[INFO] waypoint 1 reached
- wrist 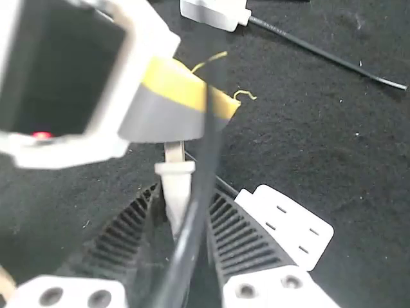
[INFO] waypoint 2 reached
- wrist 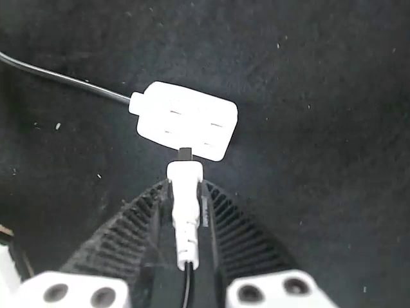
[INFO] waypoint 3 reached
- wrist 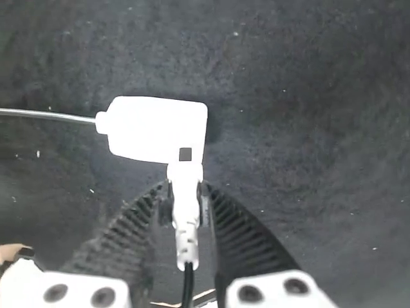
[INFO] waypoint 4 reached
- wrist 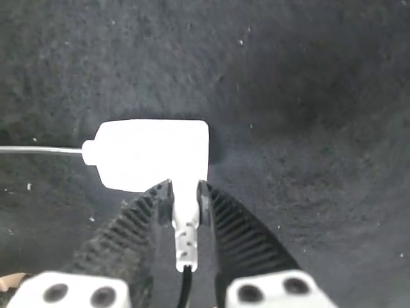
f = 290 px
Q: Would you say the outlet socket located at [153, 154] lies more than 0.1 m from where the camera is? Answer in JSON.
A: {"result": true}
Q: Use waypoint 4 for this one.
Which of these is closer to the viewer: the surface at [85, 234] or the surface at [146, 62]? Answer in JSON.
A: {"result": "surface at [146, 62]"}
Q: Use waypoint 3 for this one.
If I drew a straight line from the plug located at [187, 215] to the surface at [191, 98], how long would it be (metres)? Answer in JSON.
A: {"result_m": 0.061}
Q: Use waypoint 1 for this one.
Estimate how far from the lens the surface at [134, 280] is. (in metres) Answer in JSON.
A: {"result_m": 0.078}
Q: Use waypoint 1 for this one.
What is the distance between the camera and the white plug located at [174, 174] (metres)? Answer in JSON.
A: {"result_m": 0.117}
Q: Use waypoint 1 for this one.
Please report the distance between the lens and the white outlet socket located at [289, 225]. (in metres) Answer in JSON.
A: {"result_m": 0.168}
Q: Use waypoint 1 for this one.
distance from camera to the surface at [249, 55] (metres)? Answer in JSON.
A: {"result_m": 0.237}
